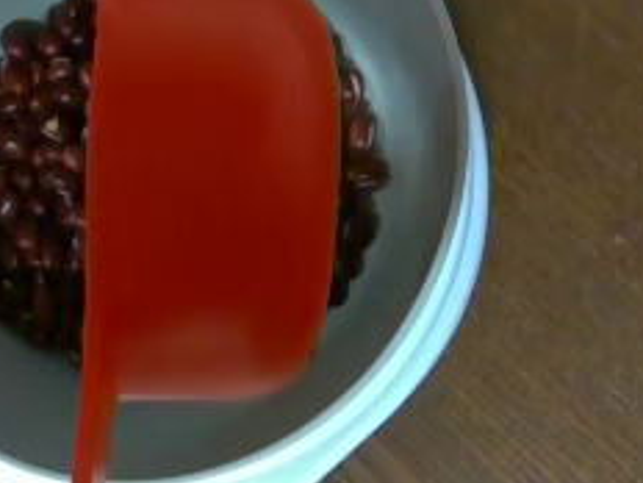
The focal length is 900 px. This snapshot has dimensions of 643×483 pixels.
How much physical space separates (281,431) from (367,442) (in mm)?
82

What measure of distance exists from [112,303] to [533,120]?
0.162 m

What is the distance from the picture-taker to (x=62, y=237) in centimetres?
18.7

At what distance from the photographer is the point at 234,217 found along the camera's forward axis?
0.322ft

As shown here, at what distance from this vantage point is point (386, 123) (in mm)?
192

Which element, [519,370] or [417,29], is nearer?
[417,29]

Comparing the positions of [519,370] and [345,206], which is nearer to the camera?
[345,206]

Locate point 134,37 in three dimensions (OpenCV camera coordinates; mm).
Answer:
(-21, -23, 98)

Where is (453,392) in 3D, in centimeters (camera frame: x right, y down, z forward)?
(3.0, 3.7, 23.4)

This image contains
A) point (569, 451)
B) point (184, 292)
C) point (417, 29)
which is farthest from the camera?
point (569, 451)

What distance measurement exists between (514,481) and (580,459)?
1.6cm

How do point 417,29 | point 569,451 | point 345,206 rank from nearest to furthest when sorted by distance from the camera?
point 417,29, point 345,206, point 569,451

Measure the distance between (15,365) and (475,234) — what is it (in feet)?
0.341

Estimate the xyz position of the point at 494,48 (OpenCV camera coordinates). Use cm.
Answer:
(4.0, -4.7, 23.7)

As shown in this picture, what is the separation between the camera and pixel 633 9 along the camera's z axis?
0.771ft

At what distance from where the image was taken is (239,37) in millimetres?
102

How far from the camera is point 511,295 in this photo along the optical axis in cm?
23.4

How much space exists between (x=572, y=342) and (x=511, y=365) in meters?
0.014

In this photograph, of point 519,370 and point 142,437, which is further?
point 519,370

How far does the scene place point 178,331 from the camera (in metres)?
0.097

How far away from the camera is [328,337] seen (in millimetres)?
188

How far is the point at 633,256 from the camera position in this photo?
23.3 centimetres

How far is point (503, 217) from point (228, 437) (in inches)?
3.99
